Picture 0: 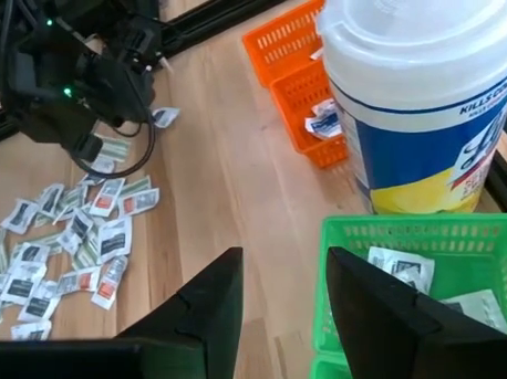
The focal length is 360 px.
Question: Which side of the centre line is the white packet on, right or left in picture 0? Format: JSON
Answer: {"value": "left"}

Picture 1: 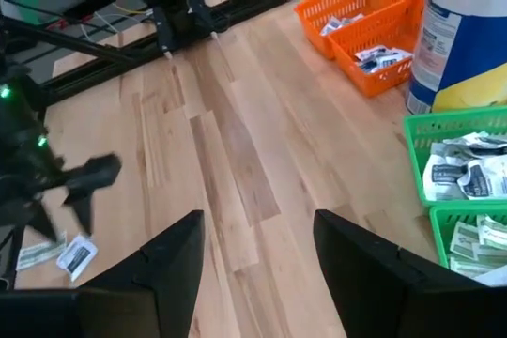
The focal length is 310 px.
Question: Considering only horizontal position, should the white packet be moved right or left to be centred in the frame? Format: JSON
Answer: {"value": "left"}

